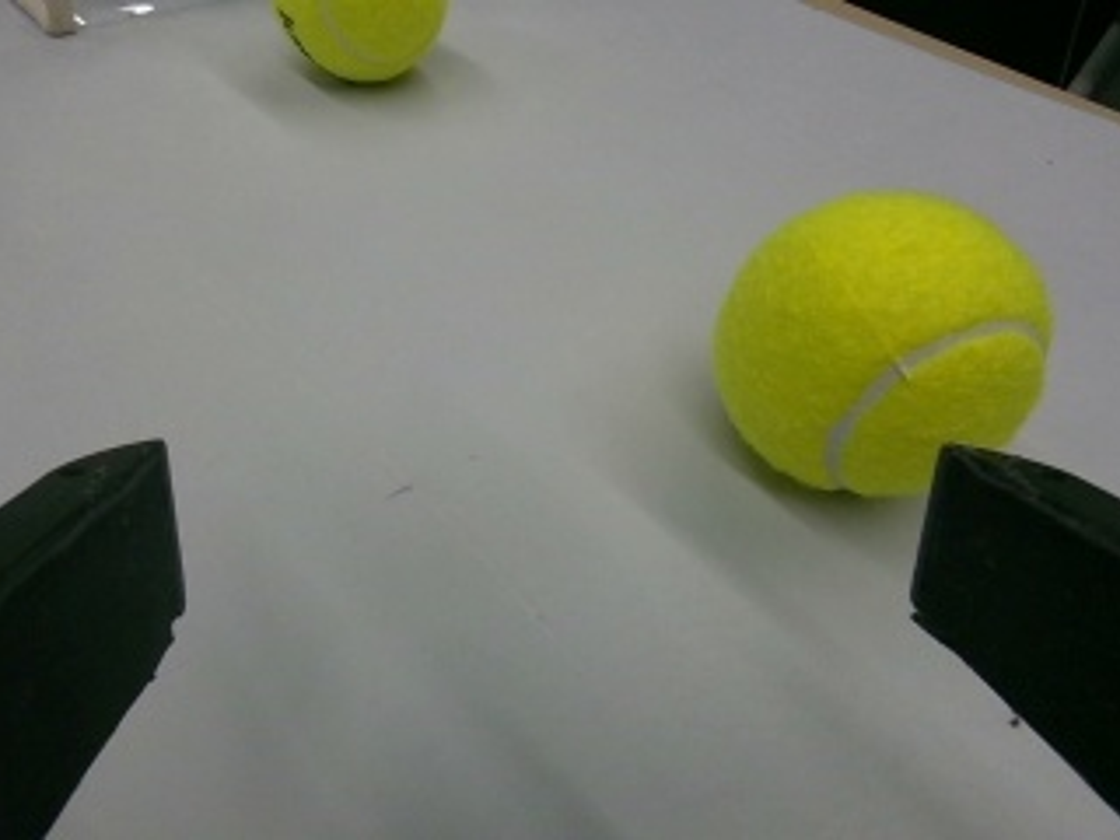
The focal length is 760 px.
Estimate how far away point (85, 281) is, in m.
0.20
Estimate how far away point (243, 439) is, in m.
0.17
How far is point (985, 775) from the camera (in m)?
0.14
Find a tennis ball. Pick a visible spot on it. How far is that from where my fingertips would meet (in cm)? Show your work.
Where the fingertips would meet: at (541, 477), depth ≈ 11.2 cm
Tennis ball: at (883, 327), depth ≈ 13.9 cm
Forward = object depth − fingertip depth = 13.9 − 11.2 = 2.7 cm
Right of the fingertips ≈ 6.5 cm
Down from the fingertips ≈ -2.6 cm
Distance = √(forward² + right² + down²) = √(2.7² + 6.5² + (-2.6)²) = 7.5 cm
